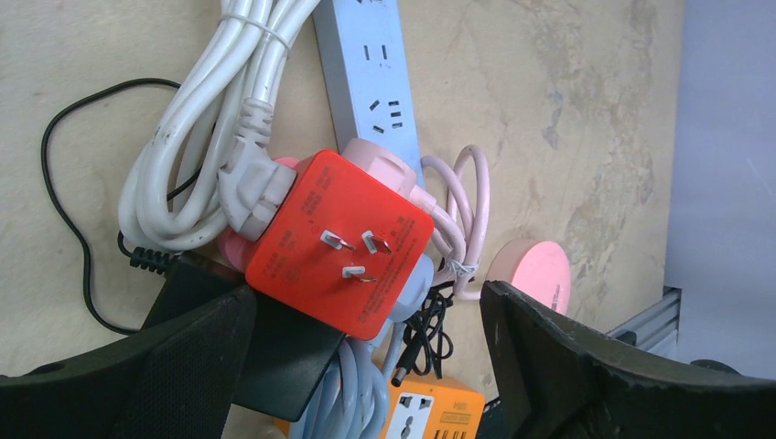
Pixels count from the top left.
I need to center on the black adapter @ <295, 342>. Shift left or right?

left

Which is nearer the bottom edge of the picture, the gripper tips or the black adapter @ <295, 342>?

the black adapter @ <295, 342>

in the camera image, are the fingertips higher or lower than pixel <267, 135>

lower

